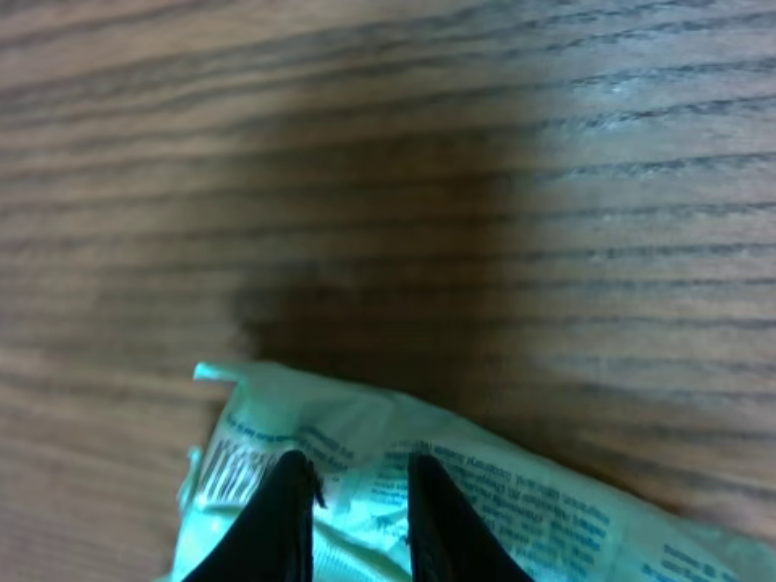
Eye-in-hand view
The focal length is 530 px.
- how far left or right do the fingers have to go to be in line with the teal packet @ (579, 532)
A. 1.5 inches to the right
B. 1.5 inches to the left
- A
